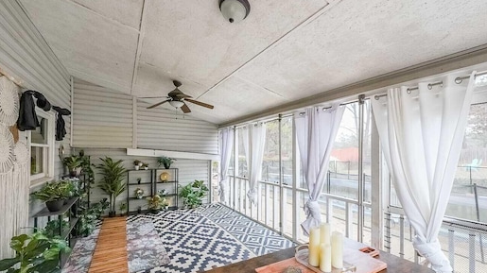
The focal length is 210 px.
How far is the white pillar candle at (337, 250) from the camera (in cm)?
127.7
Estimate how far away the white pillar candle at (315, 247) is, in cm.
132.9
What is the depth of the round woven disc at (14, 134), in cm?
200.1
